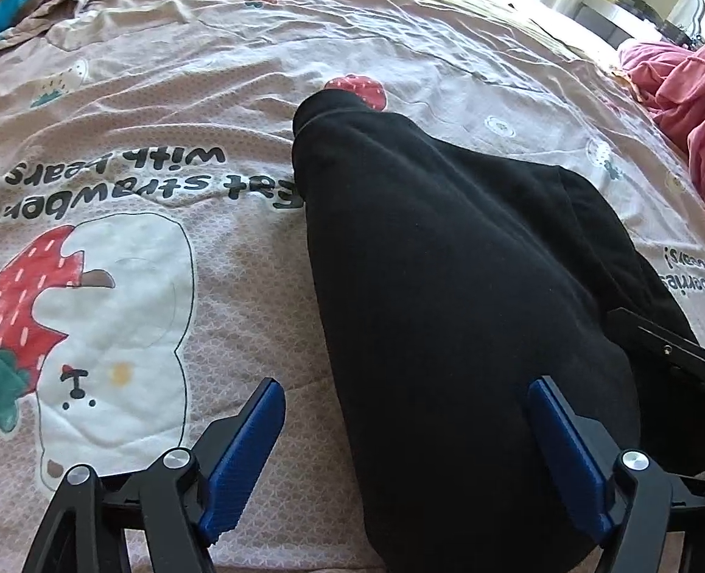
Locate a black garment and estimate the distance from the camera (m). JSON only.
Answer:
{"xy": [452, 298], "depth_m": 0.122}

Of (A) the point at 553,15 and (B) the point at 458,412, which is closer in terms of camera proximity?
(B) the point at 458,412

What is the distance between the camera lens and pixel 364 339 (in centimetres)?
12.1

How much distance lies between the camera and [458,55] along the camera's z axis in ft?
1.296

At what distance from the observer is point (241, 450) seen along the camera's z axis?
8.5 centimetres

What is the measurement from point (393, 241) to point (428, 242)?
1.3cm

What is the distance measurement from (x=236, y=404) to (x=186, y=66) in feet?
0.910

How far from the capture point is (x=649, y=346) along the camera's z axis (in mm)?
140

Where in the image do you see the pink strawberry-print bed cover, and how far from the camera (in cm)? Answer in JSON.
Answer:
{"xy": [161, 103], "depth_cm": 23.3}

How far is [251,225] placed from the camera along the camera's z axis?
19.8 cm

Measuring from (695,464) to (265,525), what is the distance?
215mm

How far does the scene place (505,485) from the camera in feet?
0.293

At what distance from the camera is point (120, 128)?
0.212 m

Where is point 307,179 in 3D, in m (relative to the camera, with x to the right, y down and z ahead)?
(-0.022, -0.050, 0.172)

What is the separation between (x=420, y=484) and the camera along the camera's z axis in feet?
0.316

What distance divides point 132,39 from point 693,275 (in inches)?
25.69

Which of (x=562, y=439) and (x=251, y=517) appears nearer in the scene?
(x=562, y=439)

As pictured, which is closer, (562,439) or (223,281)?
(562,439)

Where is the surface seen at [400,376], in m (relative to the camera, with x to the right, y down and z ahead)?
(0.014, 0.027, 0.111)
